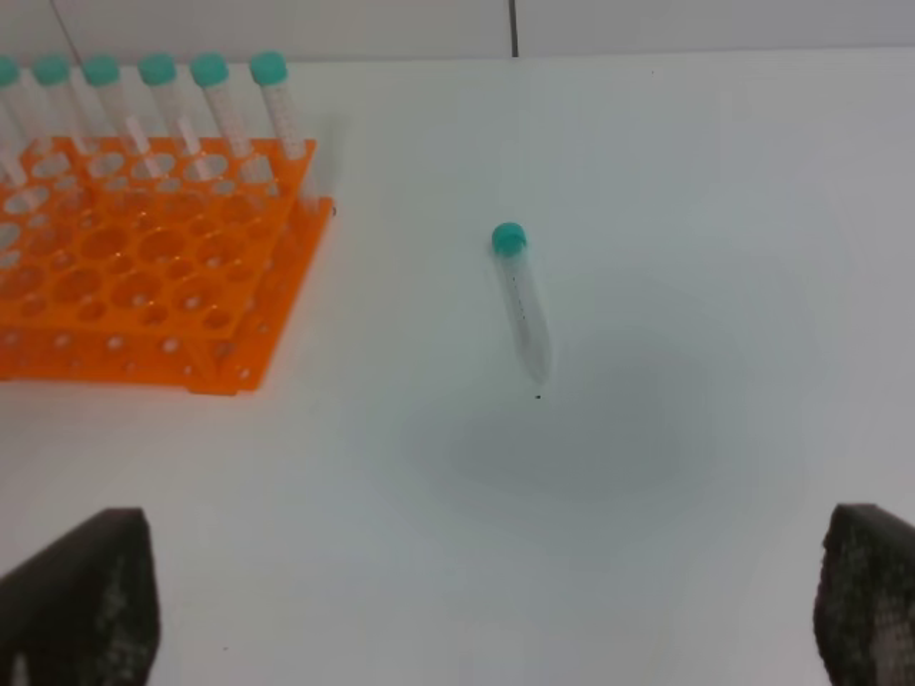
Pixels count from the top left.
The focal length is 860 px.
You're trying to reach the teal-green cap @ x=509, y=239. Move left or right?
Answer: Right
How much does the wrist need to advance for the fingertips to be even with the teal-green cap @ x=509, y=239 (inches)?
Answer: Approx. 17.3 inches
